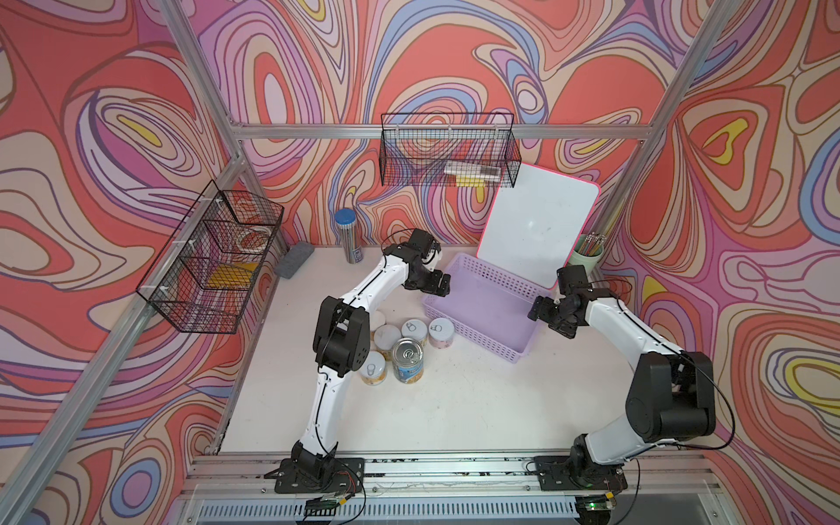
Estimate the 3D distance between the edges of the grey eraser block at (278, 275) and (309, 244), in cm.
15.8
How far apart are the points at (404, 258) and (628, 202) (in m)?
0.809
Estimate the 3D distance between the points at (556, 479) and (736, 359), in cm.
46.6
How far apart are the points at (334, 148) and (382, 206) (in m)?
0.248
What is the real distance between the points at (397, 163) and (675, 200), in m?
0.781
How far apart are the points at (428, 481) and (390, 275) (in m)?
0.494
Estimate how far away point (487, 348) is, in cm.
94.2
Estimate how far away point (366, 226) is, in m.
1.202
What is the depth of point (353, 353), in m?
0.578
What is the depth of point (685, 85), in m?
0.800
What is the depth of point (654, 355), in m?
0.468
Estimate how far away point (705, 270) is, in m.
0.753
